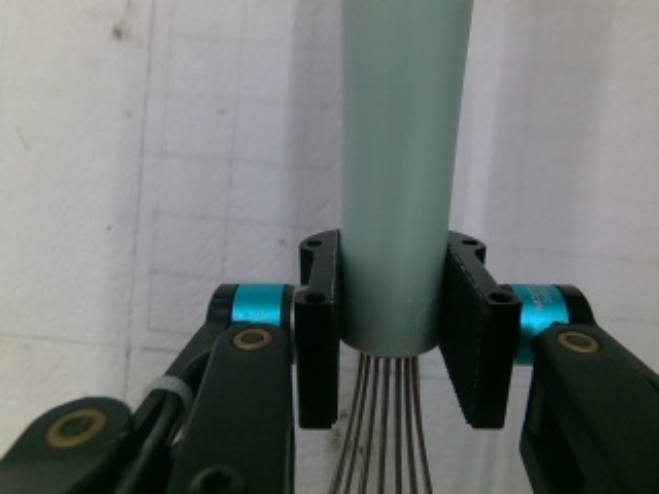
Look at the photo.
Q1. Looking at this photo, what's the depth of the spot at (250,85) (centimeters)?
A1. 14.9 centimeters

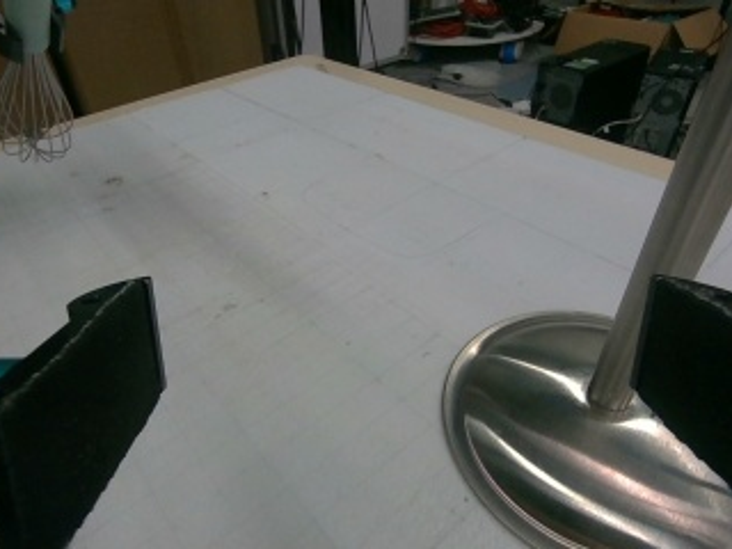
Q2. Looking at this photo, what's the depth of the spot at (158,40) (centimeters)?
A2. 177.4 centimeters

